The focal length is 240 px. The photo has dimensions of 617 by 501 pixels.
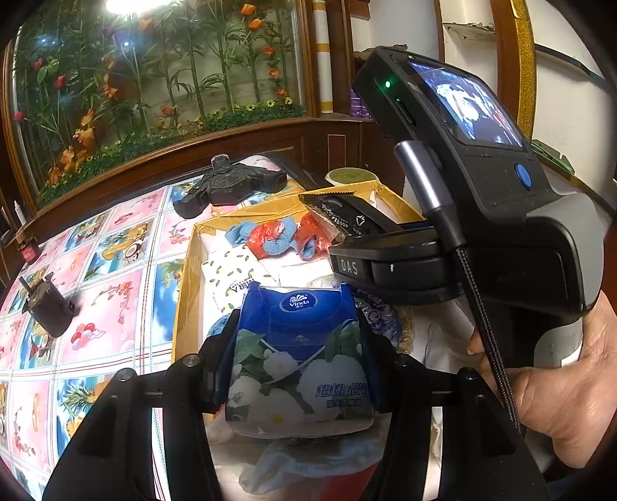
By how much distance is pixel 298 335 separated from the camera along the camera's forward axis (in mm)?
97

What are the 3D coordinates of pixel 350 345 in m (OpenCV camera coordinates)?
(0.023, 0.038, 0.092)

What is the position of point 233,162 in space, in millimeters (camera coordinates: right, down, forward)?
(-146, -215, 520)

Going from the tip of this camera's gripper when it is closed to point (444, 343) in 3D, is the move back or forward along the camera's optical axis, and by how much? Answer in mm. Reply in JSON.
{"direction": "forward", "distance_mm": 21}

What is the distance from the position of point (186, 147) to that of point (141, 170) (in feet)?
0.84

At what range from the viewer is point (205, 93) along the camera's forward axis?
943mm

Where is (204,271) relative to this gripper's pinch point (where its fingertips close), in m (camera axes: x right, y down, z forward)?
(-0.092, -0.016, 0.100)

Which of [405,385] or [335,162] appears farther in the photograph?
[335,162]

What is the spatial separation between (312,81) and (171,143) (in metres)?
0.80

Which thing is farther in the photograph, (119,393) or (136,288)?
(136,288)

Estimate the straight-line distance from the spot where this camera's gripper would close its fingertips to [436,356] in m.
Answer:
0.12

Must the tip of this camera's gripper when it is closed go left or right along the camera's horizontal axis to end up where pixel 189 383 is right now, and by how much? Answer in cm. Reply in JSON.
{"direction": "left", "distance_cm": 3.5}

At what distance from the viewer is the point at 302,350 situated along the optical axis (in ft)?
0.30

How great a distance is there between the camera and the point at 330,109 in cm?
126.2

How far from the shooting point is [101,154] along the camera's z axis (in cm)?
84.7

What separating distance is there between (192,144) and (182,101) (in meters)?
0.26

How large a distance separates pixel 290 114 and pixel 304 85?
0.616 feet

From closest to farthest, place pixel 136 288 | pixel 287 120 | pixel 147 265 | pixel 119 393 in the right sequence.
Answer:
pixel 119 393 → pixel 136 288 → pixel 147 265 → pixel 287 120

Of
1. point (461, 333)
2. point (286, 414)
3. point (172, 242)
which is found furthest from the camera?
point (172, 242)

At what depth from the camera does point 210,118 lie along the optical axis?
3.338 feet

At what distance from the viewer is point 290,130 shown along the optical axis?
1.14 meters

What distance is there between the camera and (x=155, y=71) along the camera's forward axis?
0.76 meters

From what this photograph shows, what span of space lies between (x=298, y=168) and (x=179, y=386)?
469mm

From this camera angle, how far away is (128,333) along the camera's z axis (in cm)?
19.0

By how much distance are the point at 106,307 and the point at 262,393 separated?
256 mm

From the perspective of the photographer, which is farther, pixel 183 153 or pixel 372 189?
pixel 183 153

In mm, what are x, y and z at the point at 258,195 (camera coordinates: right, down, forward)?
(-63, -97, 388)
